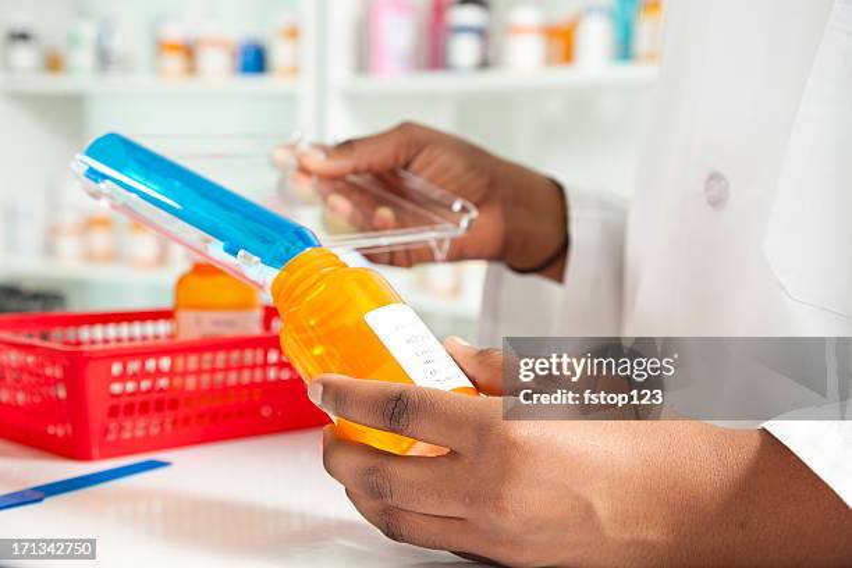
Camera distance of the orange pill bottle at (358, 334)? 76 cm
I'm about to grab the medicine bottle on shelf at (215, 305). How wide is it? 5 cm
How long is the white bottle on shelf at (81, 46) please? 8 cm
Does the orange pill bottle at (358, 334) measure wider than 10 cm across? no
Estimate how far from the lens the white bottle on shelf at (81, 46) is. 225 cm
